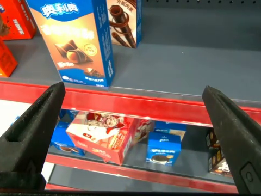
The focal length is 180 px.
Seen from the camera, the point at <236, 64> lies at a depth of 32.0 centimetres.
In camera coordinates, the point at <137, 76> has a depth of 30.4 centimetres.
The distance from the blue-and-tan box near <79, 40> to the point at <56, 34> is 3.1 centimetres.
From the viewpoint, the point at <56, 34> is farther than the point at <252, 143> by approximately 13.9 centimetres.
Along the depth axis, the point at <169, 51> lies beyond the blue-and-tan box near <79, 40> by 12.3 centimetres.
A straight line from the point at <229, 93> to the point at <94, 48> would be 21.2 centimetres long.
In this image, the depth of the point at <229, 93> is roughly 28.0 centimetres.
